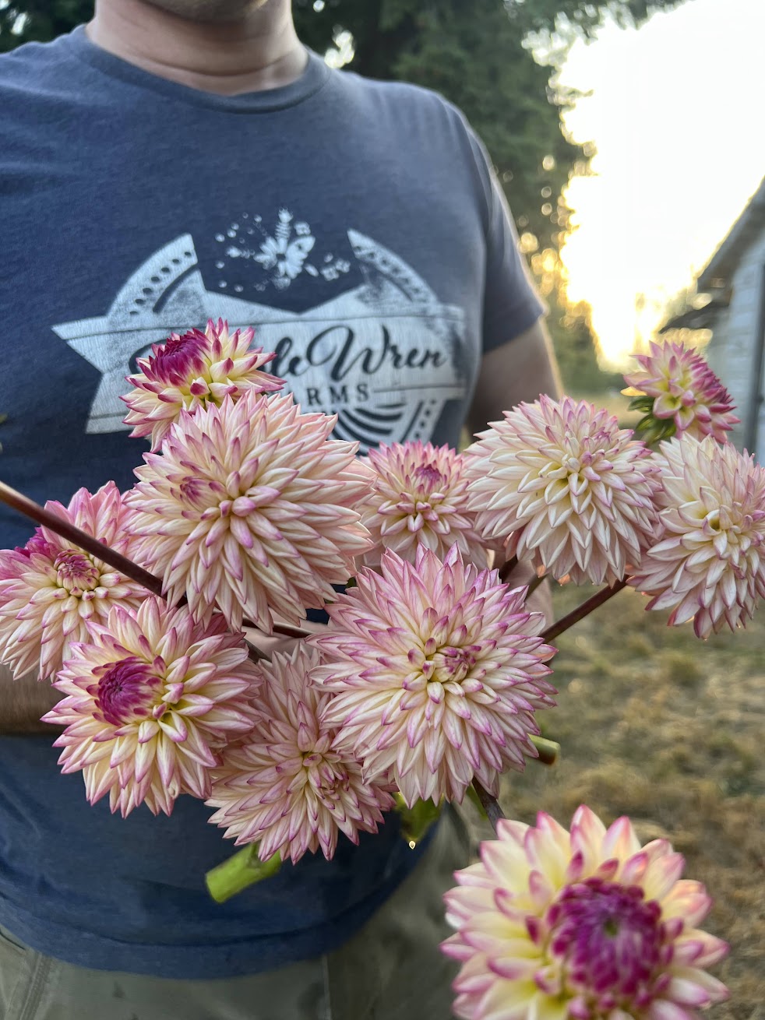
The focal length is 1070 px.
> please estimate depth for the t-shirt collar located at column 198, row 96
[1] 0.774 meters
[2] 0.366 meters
[1] 0.774 meters
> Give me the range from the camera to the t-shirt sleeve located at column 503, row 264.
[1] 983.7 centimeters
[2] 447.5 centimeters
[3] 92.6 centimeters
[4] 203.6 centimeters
[3] 92.6 centimeters
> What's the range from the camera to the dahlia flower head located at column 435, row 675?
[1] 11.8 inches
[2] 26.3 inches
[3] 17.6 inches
[3] 17.6 inches
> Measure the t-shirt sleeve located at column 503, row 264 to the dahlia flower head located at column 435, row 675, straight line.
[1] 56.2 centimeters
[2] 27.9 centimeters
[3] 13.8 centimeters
[1] 56.2 centimeters
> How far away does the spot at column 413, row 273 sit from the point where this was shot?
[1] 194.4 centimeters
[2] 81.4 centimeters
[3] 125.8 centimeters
[2] 81.4 centimeters
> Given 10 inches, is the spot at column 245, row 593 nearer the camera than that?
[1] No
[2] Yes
[1] No
